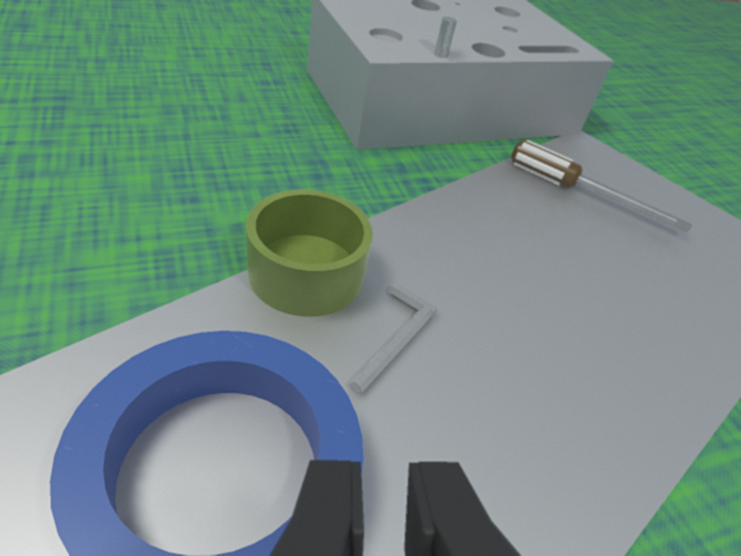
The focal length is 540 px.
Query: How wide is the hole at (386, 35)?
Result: 2.5 centimetres
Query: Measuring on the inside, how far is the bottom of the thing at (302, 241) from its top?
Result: 2.9 centimetres
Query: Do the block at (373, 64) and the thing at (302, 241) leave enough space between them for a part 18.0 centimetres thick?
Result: no
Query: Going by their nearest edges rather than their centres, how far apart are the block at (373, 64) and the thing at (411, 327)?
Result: 14.3 centimetres
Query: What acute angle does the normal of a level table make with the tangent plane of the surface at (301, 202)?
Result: 0°
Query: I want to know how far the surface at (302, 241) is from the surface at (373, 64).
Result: 13.5 centimetres
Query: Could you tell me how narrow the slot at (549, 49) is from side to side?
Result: 1.4 centimetres
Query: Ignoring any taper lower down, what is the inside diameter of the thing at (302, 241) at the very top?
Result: 5.6 centimetres
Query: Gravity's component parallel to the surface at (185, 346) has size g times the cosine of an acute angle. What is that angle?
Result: 90°
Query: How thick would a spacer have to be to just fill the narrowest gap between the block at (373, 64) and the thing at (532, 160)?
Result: 2.7 centimetres
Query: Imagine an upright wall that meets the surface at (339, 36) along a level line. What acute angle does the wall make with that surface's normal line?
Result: 90°
